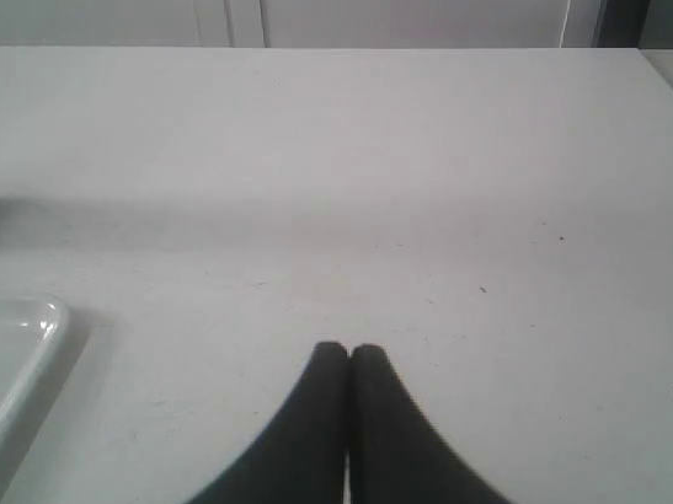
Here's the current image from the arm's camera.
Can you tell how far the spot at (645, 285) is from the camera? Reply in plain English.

The camera is 371 millimeters from the spot at (645, 285).

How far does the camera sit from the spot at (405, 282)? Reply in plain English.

I'd estimate 376 millimeters.

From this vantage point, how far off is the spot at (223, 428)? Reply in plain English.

298 millimeters.

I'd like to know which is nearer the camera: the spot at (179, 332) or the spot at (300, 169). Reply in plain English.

It's the spot at (179, 332).

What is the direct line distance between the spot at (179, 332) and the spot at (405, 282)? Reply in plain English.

Somewhere around 137 millimeters.

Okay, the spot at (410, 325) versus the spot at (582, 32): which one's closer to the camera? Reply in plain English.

Closer: the spot at (410, 325)

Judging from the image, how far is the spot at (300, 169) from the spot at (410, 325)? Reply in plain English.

Close to 189 millimeters.

